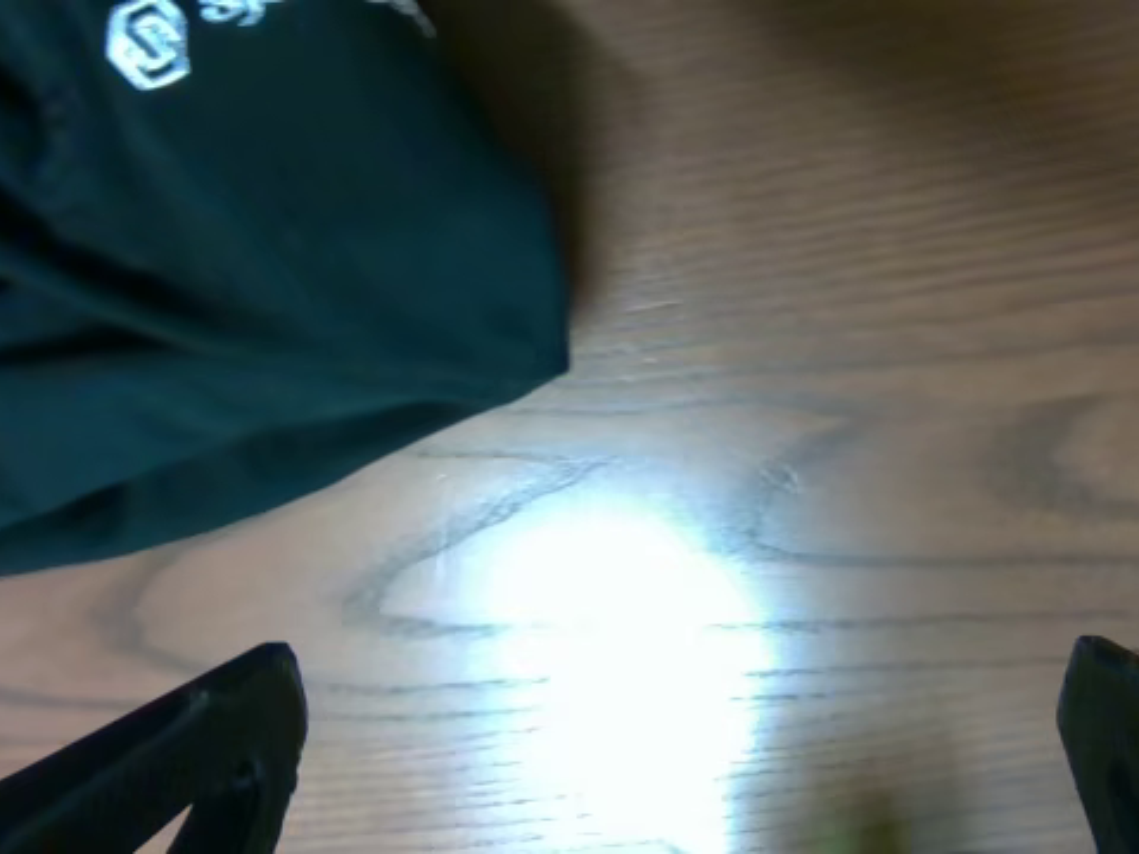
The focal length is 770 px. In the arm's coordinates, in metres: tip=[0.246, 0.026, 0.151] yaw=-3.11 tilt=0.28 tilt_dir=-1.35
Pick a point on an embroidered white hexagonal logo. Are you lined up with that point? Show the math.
Embroidered white hexagonal logo: at (143, 46)
Where the gripper would land: (705, 452)
Gap right in the image ~ -0.141 m
Gap up in the image ~ 0.112 m
Image right, in the arm's axes = (cos(yaw), sin(yaw)) = (cos(-3.11), sin(-3.11)) = (-1.000, -0.032)
Image up, in the arm's axes = (-sin(yaw), cos(yaw)) = (0.032, -1.000)
Move = gap right * image right + gap up * image up = -0.141 * (-1.000, -0.032) + 0.112 * (0.032, -1.000) = (0.145, -0.107) m
Goal = tip + move = (0.246, 0.026) + (0.145, -0.107) = (0.391, -0.081) m
Length of the move = sqrt(0.145**2 + (-0.107)**2) = 0.180 m
Lined up (within 0.02 m)? 0.180 >= 0.02, so no
